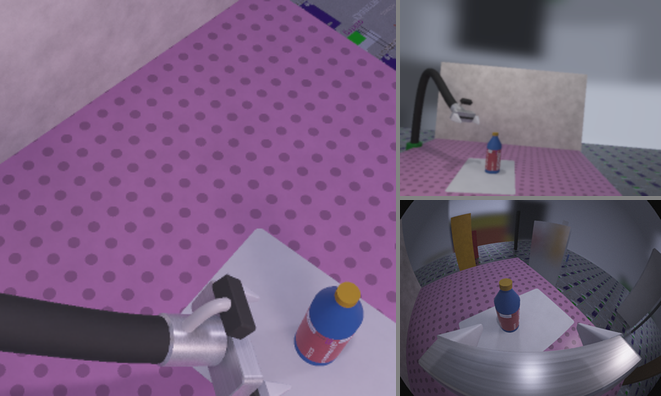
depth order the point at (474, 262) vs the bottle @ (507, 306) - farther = point at (474, 262)
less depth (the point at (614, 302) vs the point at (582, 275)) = point at (614, 302)
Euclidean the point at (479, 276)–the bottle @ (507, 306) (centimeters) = 43.5
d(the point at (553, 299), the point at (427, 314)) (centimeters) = 65.8
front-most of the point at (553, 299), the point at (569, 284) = point at (553, 299)
